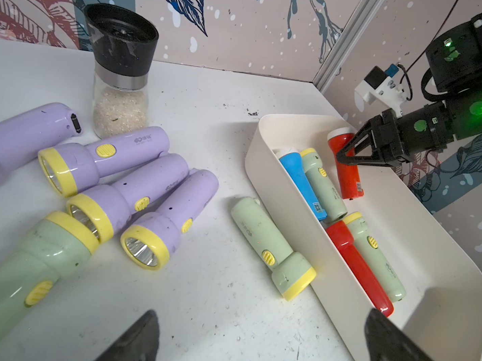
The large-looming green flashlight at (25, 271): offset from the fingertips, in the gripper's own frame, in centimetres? 16.1 cm left, 3.0 cm down and 5.3 cm forward
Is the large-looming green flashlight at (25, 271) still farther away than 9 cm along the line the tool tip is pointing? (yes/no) no
